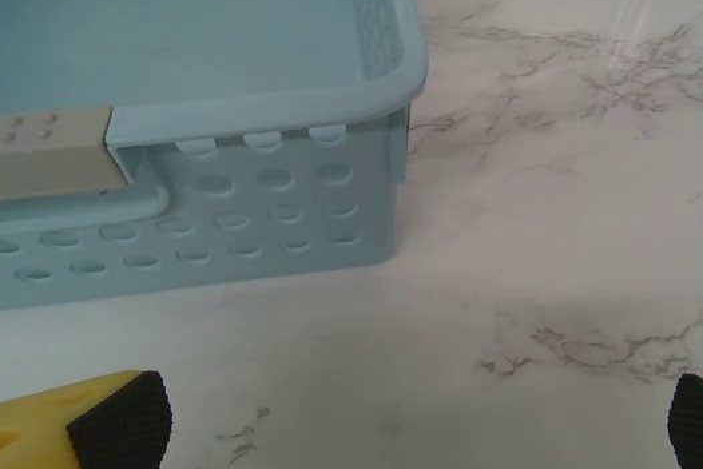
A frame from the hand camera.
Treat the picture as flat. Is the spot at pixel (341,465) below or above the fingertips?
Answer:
The spot at pixel (341,465) appears below the fingertips in the picture.
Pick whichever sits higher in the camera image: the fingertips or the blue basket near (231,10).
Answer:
In the camera image, the blue basket near (231,10) appears higher than the fingertips.
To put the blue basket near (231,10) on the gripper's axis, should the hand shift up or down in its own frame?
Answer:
In the gripper's own frame, pointing straight at the blue basket near (231,10) requires the gripper to move up.
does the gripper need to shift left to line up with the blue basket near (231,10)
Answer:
yes
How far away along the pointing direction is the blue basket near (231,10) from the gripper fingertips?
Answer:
The forward distance from the fingertips along the approach axis to the blue basket near (231,10) is 21.4 cm.
